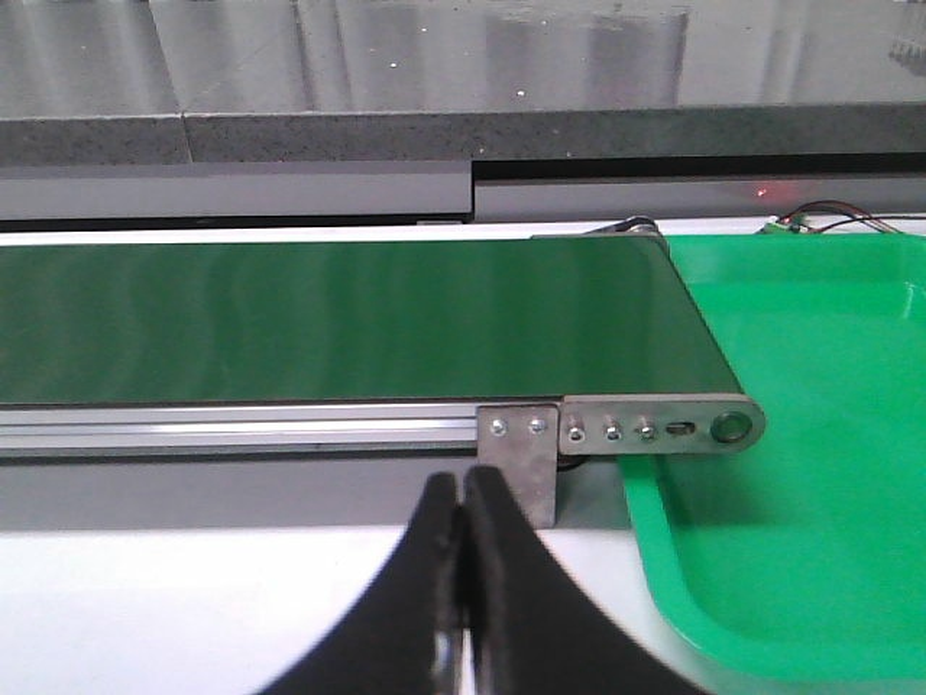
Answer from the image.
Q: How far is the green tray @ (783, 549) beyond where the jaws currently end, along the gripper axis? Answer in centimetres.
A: about 15.6 centimetres
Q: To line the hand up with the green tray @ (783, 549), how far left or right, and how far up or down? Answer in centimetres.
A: right: 13.4 centimetres; down: 12.3 centimetres
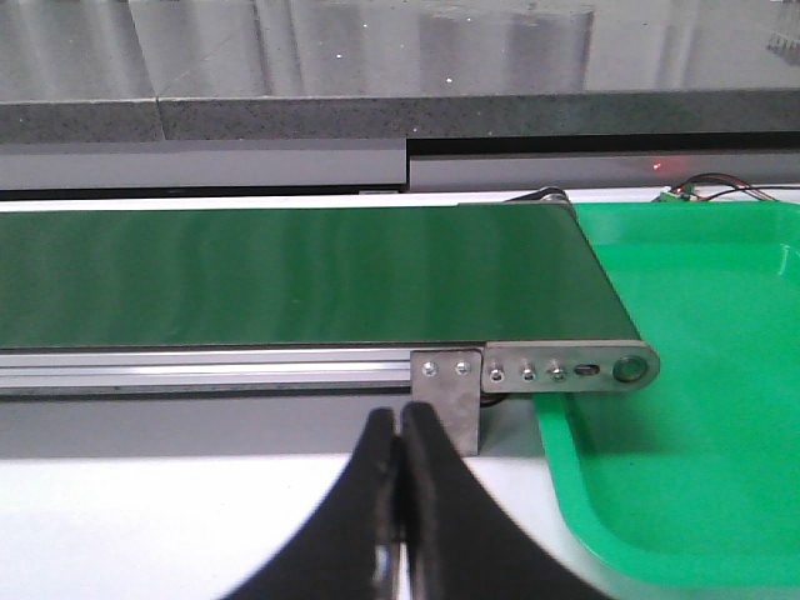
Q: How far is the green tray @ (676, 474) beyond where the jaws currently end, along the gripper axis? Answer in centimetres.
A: about 15.6 centimetres
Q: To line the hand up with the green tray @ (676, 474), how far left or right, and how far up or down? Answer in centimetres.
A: right: 13.4 centimetres; down: 12.3 centimetres
